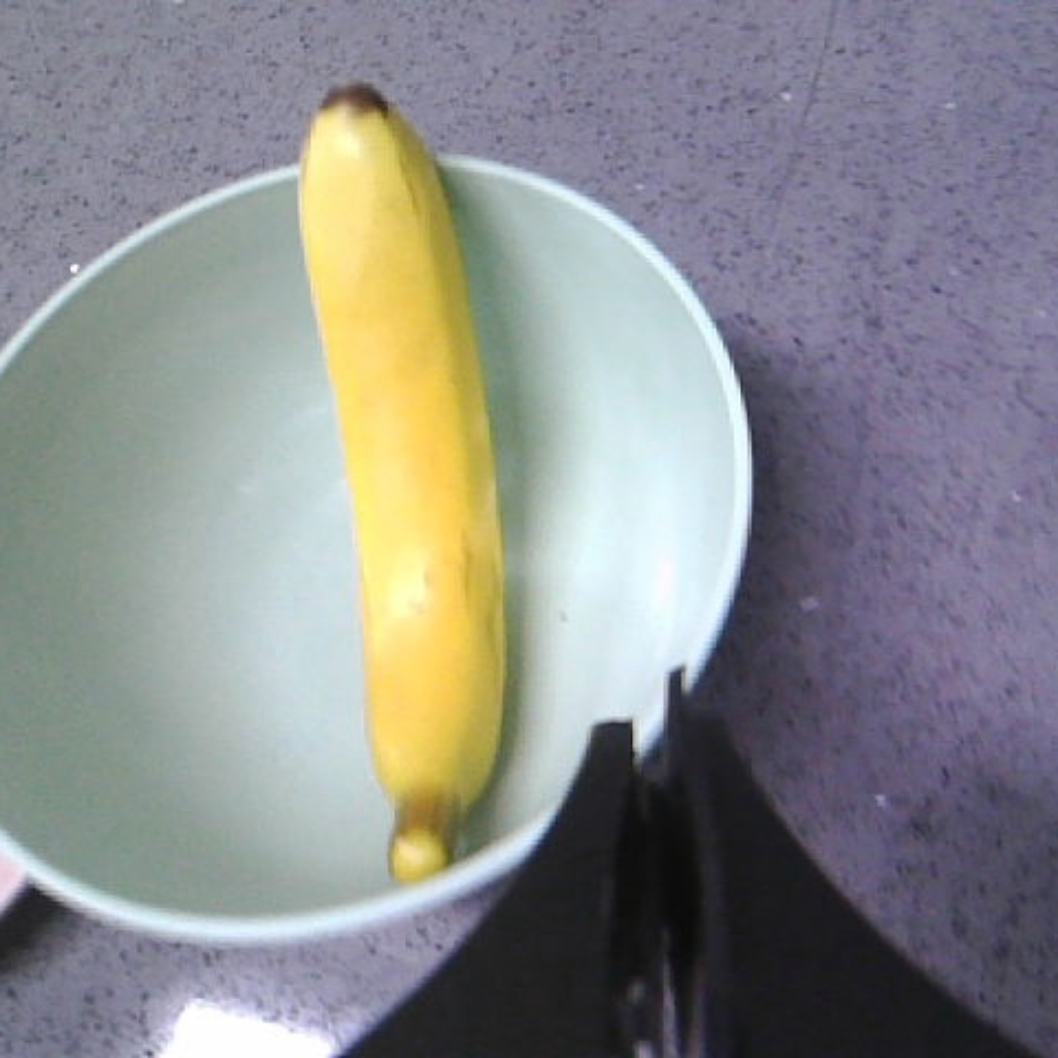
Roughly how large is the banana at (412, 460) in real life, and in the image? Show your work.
Physical size ~ 17.9 cm
Edge pixels: (362, 85), (460, 815)
Size in pixels = sqrt((460 - 362)**2 + (815 - 85)**2) = 737 px
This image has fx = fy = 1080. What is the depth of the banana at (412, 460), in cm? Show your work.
Distance = focal length * physical size / size in pixels = 1080 * 17.9 / 737 = 26.2 cm
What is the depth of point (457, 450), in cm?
28.9
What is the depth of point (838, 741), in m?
0.309
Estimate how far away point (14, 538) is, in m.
0.277
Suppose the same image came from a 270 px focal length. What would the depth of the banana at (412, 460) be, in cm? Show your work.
Distance = focal length * physical size / size in pixels = 270 * 17.9 / 737 = 6.6 cm
